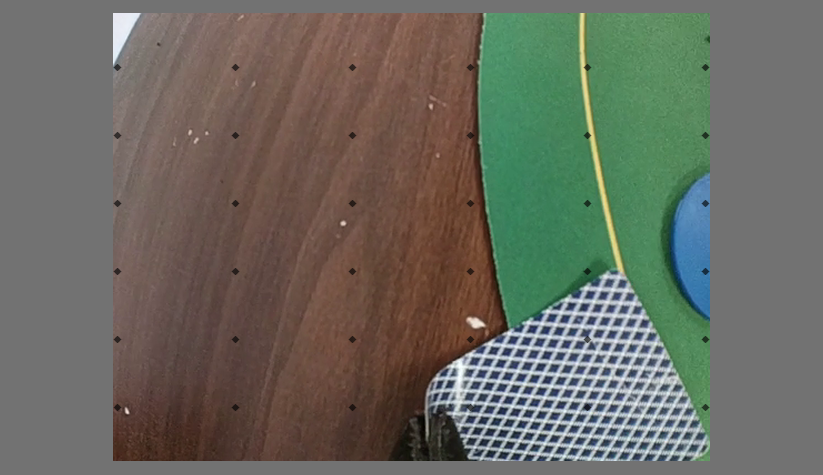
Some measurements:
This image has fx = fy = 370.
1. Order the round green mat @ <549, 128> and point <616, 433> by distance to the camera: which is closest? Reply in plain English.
Depth-wise, of the round green mat @ <549, 128> and point <616, 433>, the nearer is point <616, 433>.
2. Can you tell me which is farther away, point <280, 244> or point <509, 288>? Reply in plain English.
Between point <280, 244> and point <509, 288>, the object deeper in the scene is point <280, 244>.
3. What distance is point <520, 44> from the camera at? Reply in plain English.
The range from the camera to point <520, 44> is 11.6 centimeters.
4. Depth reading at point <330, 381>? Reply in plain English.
From the viewpoint of this photo, point <330, 381> is 11.4 centimeters away.
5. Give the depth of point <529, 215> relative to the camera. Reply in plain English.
From the lens, point <529, 215> is about 10.6 centimeters away.
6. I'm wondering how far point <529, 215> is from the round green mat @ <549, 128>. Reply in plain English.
The distance separating the round green mat @ <549, 128> and point <529, 215> is roughly 3.0 centimeters.
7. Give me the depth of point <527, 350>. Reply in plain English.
Looking through the camera, point <527, 350> is about 9.8 centimeters away.
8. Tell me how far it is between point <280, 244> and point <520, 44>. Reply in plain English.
From point <280, 244> to point <520, 44> it is 11.1 centimeters.
